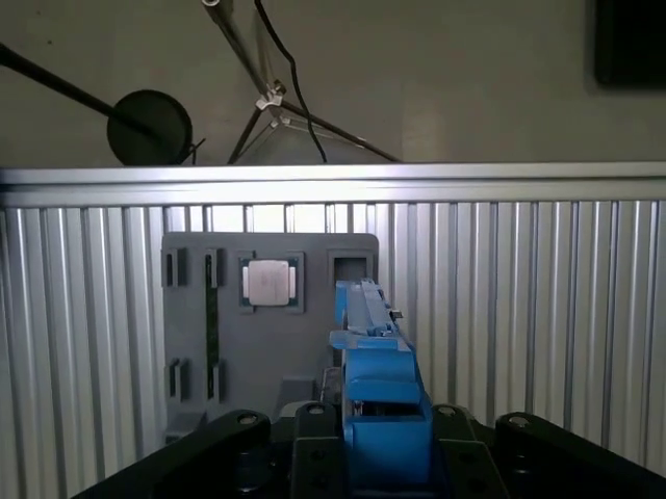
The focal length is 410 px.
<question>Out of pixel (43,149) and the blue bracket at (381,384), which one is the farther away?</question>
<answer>Pixel (43,149).</answer>
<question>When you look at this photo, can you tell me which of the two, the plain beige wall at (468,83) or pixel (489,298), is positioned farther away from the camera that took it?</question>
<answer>The plain beige wall at (468,83).</answer>
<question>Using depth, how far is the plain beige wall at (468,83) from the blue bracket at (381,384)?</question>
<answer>1.267 meters.</answer>
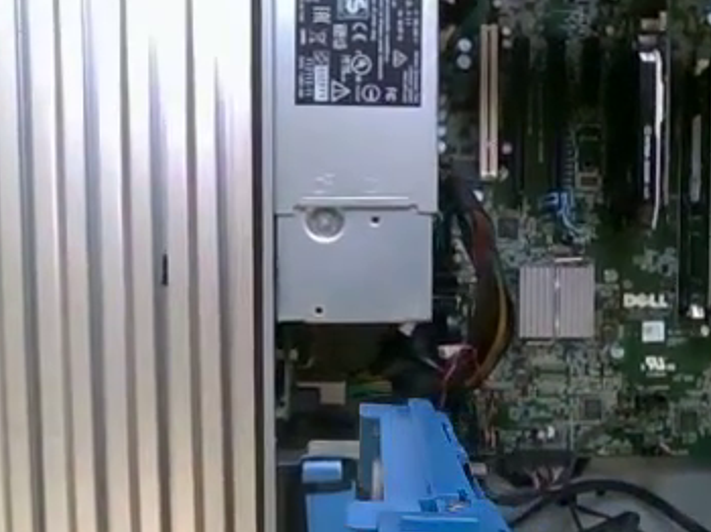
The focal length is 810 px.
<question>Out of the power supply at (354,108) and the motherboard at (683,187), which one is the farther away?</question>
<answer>The motherboard.</answer>
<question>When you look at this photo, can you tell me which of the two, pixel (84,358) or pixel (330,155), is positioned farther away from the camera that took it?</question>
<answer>Pixel (84,358).</answer>
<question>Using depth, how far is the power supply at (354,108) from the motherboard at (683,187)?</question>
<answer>0.245 meters.</answer>
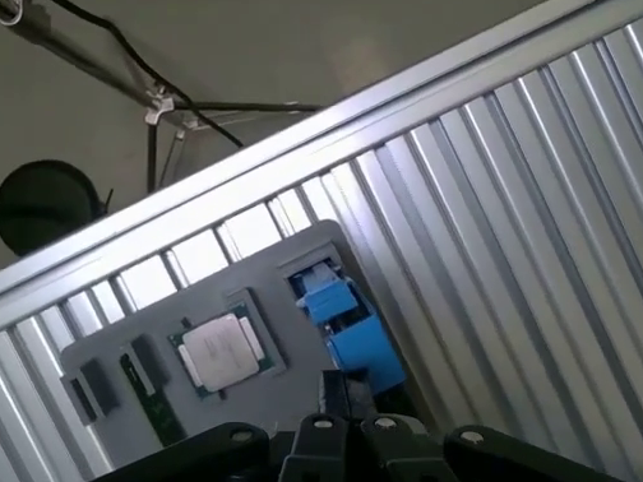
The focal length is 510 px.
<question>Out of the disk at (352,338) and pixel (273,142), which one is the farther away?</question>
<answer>Pixel (273,142).</answer>
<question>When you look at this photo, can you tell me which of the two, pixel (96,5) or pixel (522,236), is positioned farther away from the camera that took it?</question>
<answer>Pixel (96,5).</answer>
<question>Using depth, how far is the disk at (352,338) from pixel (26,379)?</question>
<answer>0.265 meters.</answer>
